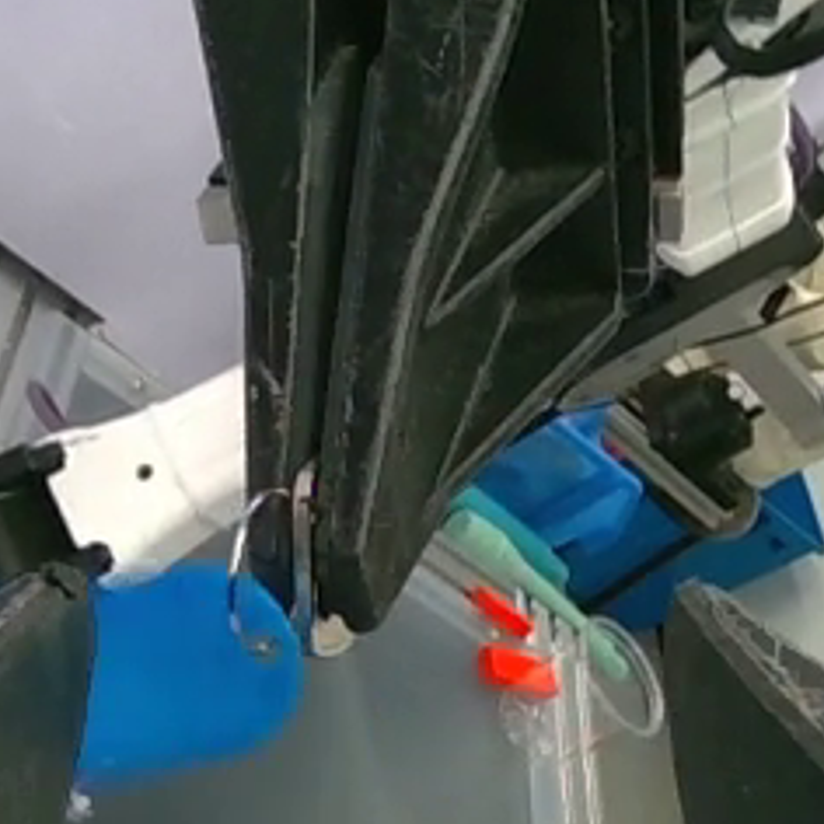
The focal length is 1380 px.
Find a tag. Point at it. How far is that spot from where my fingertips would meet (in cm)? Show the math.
Where the fingertips would meet: at (369, 606), depth ≈ 14.9 cm
Tag: at (186, 693), depth ≈ 15.0 cm
Forward = object depth - fingertip depth = 15.0 - 14.9 = 0.1 cm
Right of the fingertips ≈ -2.0 cm
Down from the fingertips ≈ 1.0 cm
Total distance = sqrt(forward^2 + right^2 + down^2) = sqrt(0.1^2 + (-2.0)^2 + 1.0^2) = 2.2 cm
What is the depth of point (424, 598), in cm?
100.1
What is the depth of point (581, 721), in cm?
104.9
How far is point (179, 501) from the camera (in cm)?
54.2
